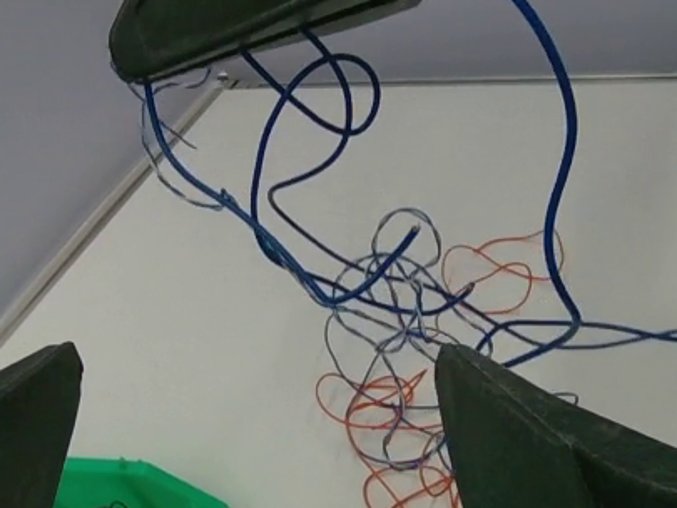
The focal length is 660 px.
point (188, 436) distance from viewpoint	51 centimeters.
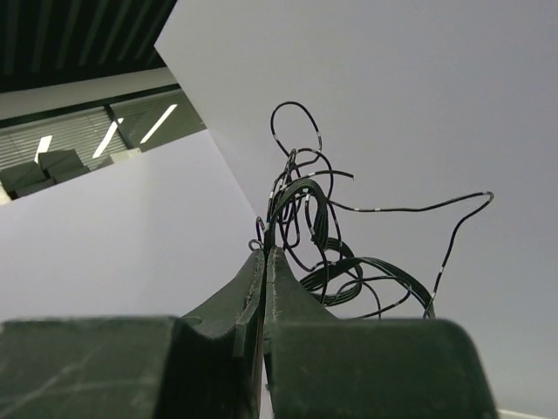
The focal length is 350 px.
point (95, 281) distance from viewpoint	74 centimeters.
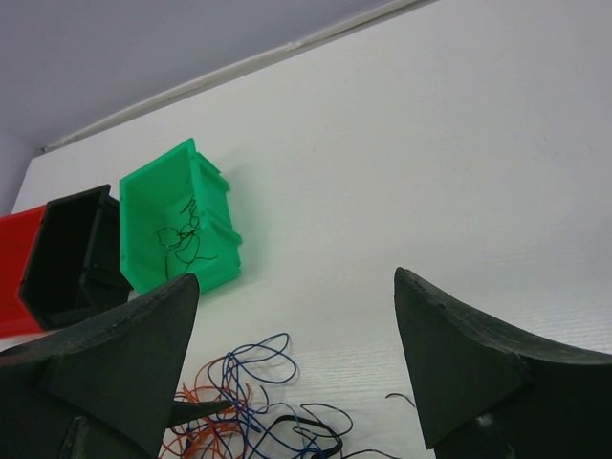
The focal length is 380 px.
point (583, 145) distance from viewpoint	35 centimeters.
